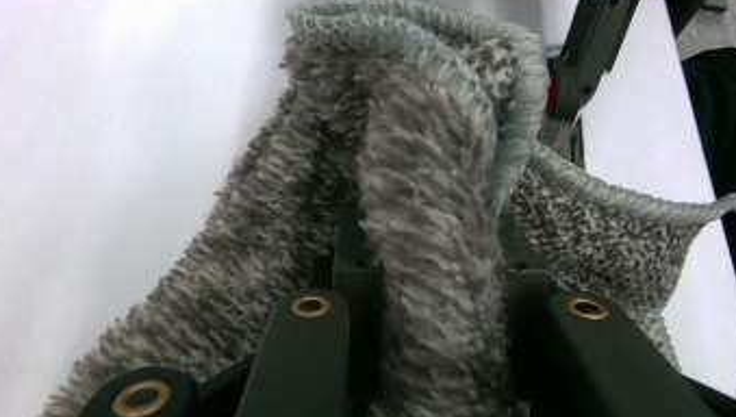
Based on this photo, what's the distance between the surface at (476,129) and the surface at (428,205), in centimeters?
That's roughly 1.5 centimeters.
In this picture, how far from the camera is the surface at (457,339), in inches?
Looks like 2.8 inches.
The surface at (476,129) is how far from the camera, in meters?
About 0.076 meters from the camera.
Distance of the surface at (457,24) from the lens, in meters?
It's about 0.089 meters away.
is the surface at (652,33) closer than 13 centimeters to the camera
no
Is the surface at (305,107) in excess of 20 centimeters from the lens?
no
